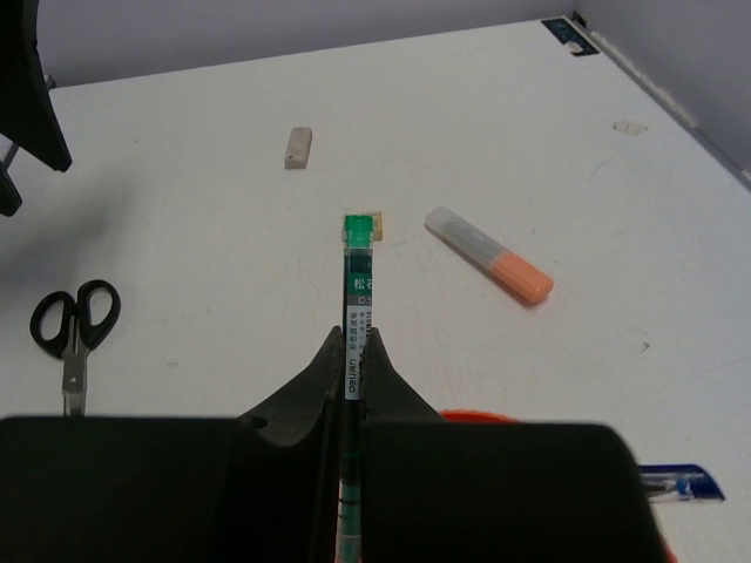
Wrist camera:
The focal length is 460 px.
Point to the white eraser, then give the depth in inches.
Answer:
299,146, 18.1 inches
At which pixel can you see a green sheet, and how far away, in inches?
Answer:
There isn't a green sheet in this view.
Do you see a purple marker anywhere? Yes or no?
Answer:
No.
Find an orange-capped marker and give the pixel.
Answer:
487,251
